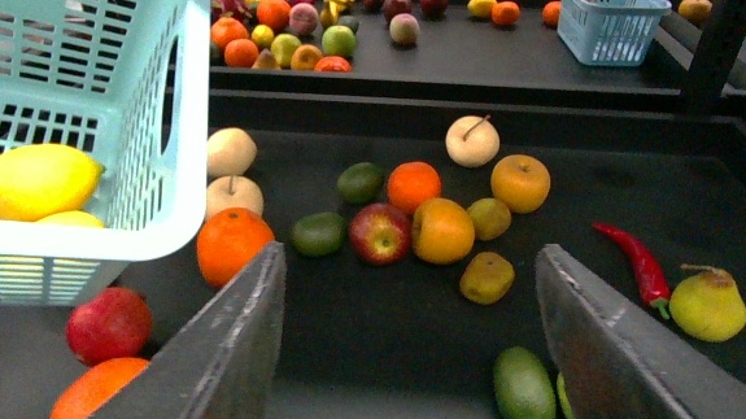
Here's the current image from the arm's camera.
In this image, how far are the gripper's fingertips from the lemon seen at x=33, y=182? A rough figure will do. approximately 43 cm
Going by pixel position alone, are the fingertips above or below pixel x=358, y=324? above
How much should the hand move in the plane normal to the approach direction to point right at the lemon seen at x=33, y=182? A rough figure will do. left by 28 cm, down by 17 cm
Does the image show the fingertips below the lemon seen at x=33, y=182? yes
